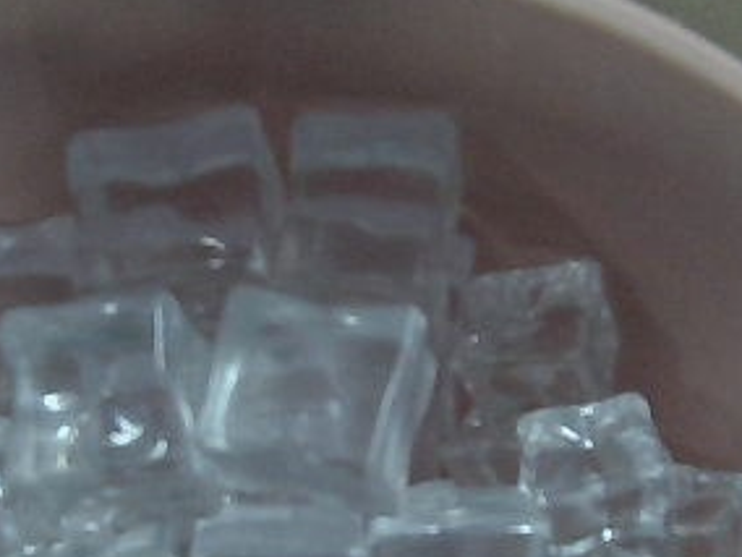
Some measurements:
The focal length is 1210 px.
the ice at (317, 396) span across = 2.6 centimeters
